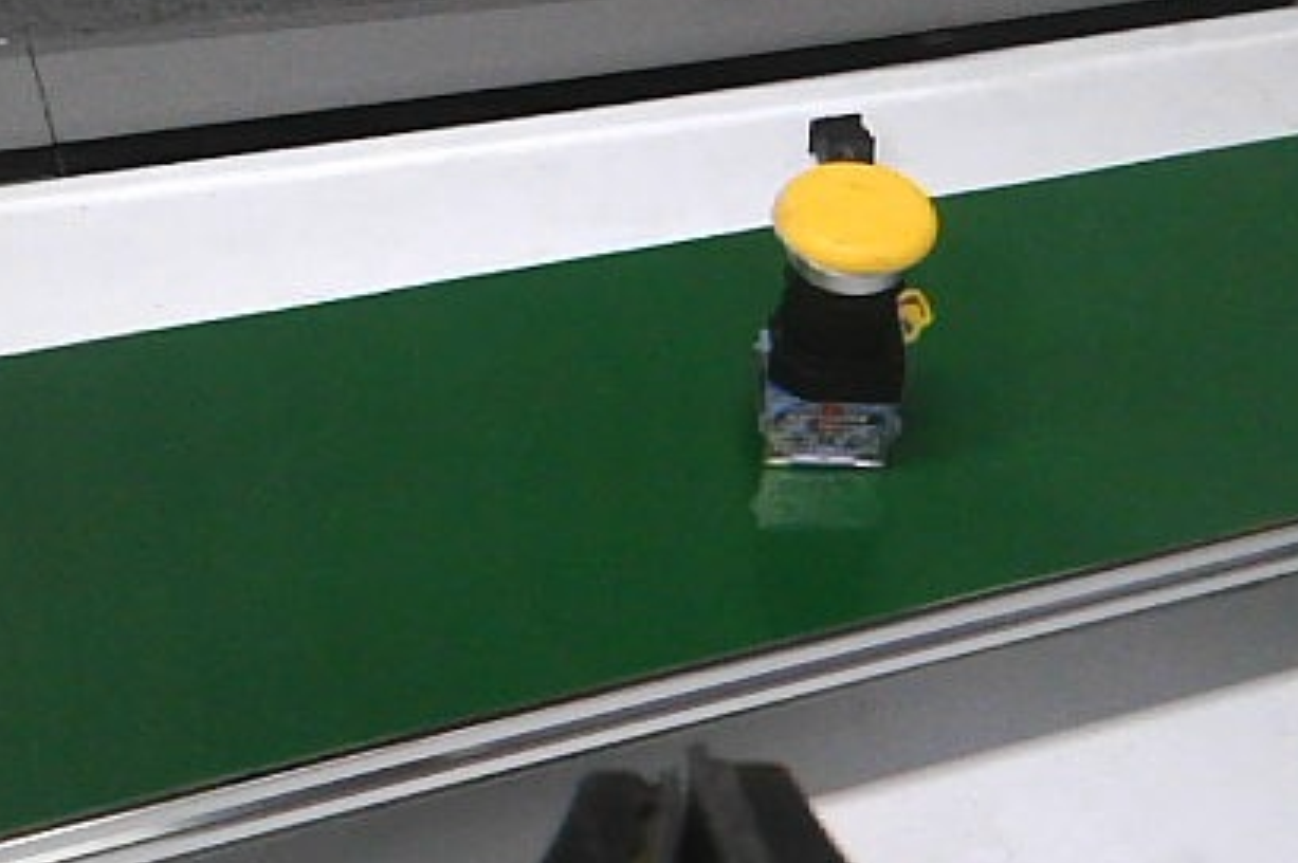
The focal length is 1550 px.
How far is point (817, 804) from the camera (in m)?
0.413
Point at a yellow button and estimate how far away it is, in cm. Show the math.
Pixel: (845, 217)
Edges: (775, 218), (934, 218)
Apparent span = 934 − 775 = 159 px
True span ≈ 3.7 cm
Depth = focal length × true span ÷ apparent span = 1550 × 3.7 ÷ 159 = 36.1 cm
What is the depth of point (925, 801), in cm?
41.6
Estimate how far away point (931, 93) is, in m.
0.650
